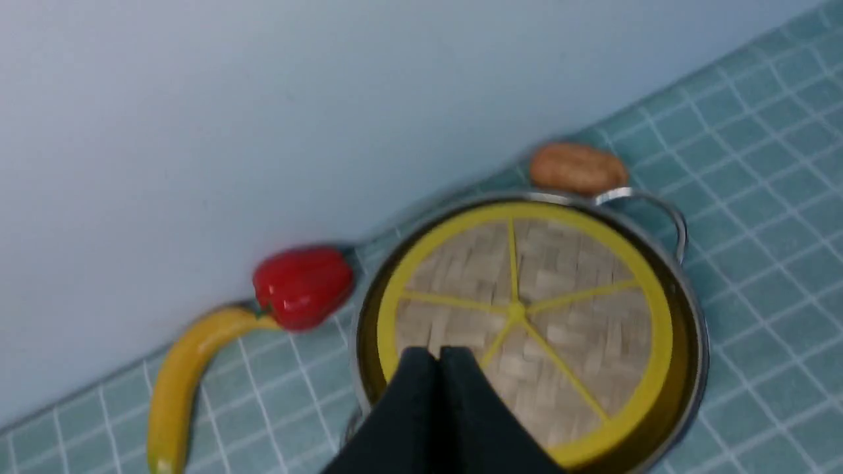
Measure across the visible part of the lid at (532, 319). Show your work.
Actual size ≈ 21.6 cm
Opposite edges: (403, 257), (663, 382)
Apparent size = √((663 - 403)² + (382 - 257)²) = 288 px
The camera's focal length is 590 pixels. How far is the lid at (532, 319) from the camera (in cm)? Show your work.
Depth = focal length × actual size / apparent size = 590 × 21.6 / 288 = 44.2 cm
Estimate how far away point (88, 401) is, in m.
0.583
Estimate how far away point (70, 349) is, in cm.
53.7
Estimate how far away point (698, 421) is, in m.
0.475
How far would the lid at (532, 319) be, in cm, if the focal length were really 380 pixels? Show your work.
Depth = focal length × actual size / apparent size = 380 × 21.6 / 288 = 28.5 cm
